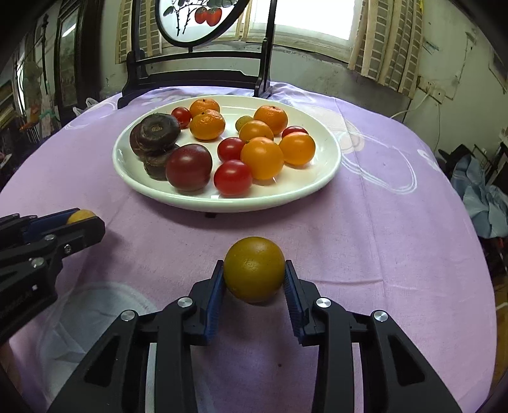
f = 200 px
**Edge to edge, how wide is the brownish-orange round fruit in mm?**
34

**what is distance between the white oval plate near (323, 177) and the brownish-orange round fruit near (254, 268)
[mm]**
93

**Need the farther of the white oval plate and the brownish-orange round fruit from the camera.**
white oval plate

